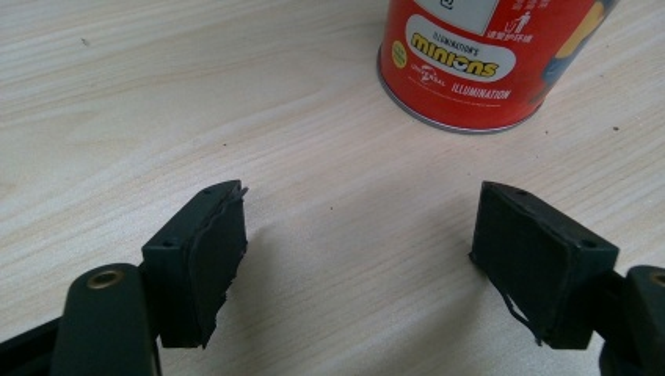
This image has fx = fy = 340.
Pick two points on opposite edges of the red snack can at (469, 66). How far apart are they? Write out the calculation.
Actual size ≈ 6.3 cm
Edges: (378, 66), (566, 66)
Size in pixels = 566 - 378 = 188 px
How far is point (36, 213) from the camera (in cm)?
10.9
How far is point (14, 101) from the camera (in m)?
0.133
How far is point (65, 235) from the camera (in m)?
0.106
